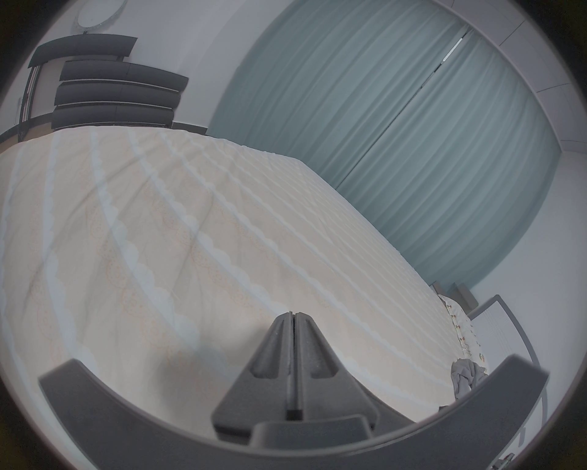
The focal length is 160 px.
Operator: From where this photo was taken, how far away is pixel (177, 228)? (in cm)
Robot: 15.3 cm from the camera.
Operator: For this image, determine the depth of pixel (387, 162). (in cm)
Robot: It's roughly 107.0 cm from the lens.
Operator: In this picture, how far from the camera is pixel (326, 307)? (in cm)
Robot: Around 20.6 cm.
Operator: What margin of depth does pixel (243, 94) have over pixel (387, 219)? (in cm)
Robot: by 21.1 cm
